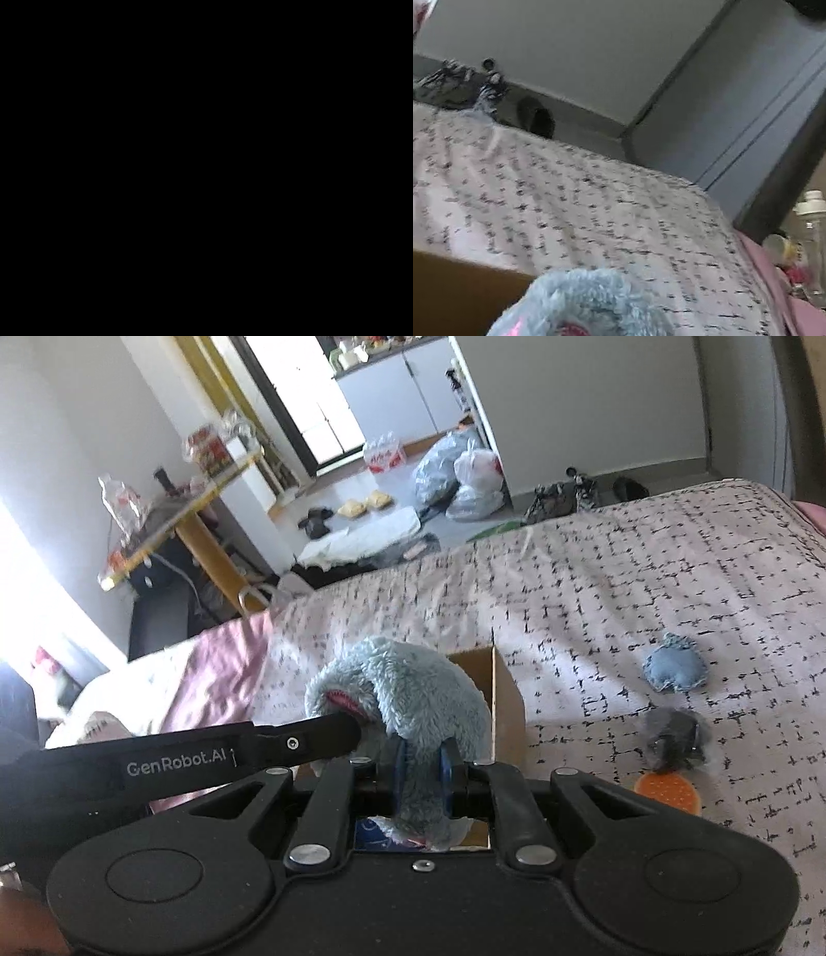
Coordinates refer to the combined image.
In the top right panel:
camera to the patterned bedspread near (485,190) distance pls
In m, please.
0.490 metres
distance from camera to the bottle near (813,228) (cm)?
86.2 centimetres
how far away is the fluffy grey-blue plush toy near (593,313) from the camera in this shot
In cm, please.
16.2 centimetres
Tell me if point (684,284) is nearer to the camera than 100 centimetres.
Yep
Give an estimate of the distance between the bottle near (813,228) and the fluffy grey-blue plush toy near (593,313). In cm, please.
81.0 centimetres
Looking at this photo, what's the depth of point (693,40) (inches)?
68.4 inches
